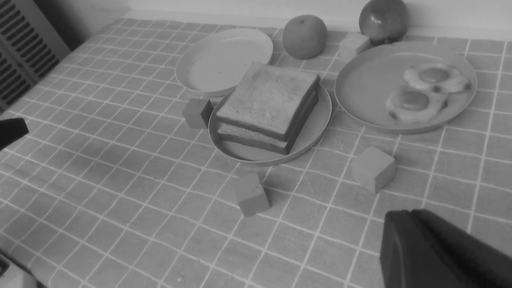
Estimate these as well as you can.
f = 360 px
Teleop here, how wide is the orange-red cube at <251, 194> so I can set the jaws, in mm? 35
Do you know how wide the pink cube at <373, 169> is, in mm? 48
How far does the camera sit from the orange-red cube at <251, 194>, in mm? 426
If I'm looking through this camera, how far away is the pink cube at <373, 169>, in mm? 408
